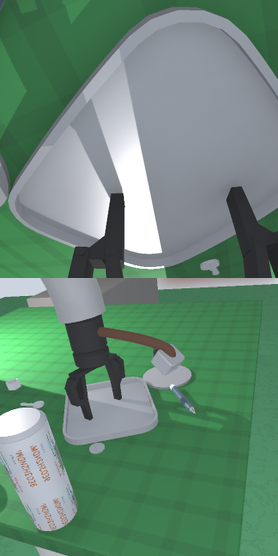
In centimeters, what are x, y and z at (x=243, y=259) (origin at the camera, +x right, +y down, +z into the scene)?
(5.9, 6.8, 11.4)

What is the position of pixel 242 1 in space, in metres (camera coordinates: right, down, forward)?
(0.042, -0.056, 0.080)

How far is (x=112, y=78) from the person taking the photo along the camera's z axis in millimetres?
97

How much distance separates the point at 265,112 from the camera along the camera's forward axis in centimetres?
10.9

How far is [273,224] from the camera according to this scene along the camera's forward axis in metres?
0.19

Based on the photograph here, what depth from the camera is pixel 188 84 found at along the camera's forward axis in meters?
0.10

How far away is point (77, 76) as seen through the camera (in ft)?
0.32

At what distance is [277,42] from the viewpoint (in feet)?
0.30

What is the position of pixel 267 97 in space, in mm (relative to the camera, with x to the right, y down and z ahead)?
(63, -20, 104)

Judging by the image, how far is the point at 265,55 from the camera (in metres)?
0.09

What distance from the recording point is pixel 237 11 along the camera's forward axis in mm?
83

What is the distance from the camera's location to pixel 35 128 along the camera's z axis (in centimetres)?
11.3
